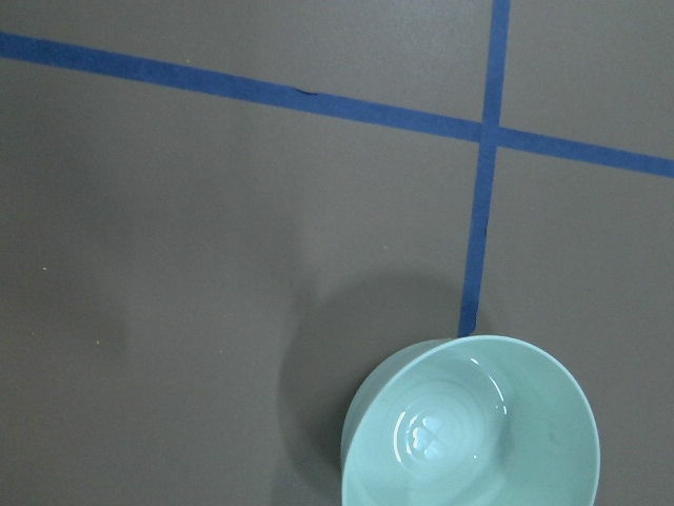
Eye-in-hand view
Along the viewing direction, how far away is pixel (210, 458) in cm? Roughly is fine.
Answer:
22
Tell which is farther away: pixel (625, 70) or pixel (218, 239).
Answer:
pixel (625, 70)
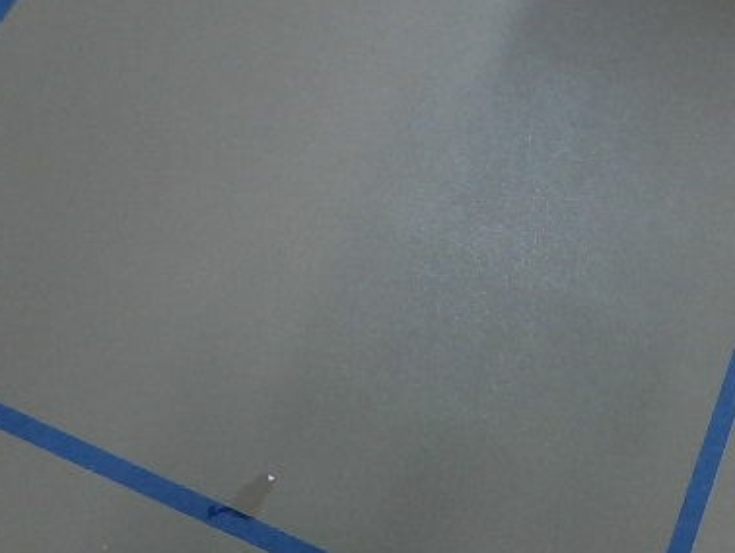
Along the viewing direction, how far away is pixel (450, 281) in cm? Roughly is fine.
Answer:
42
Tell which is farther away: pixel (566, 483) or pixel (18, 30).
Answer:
pixel (18, 30)
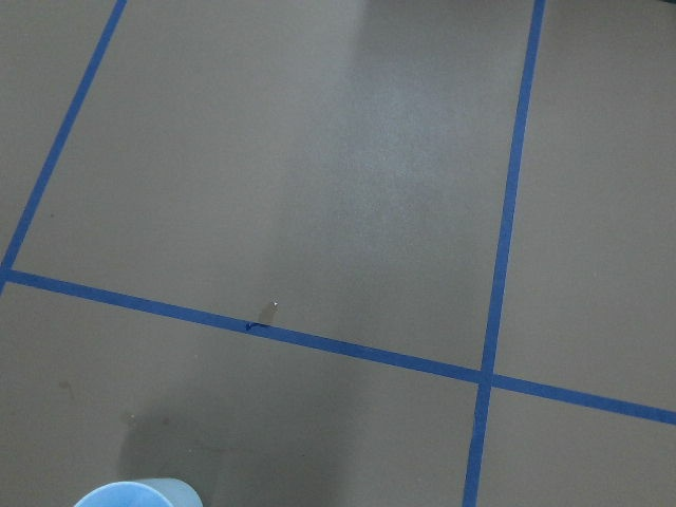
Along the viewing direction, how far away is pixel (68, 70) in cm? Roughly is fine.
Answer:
45
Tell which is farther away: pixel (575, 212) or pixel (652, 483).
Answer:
pixel (575, 212)
